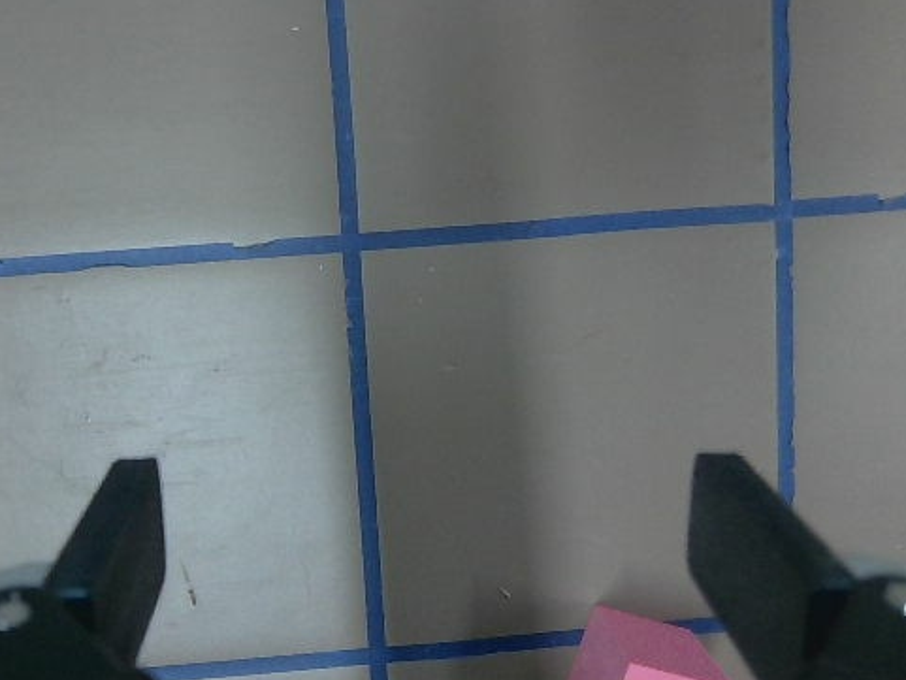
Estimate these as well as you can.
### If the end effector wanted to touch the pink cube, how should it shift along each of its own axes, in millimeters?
Right 123 mm, down 221 mm and forward 246 mm.

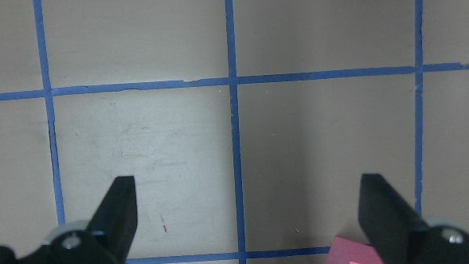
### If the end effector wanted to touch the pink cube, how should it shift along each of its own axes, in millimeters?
Right 139 mm, down 217 mm and forward 244 mm.

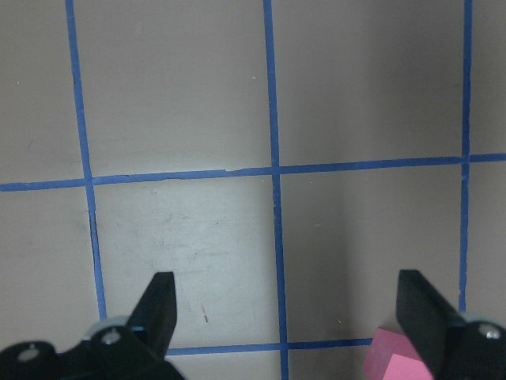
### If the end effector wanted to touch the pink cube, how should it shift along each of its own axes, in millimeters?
Right 138 mm, down 214 mm and forward 236 mm.

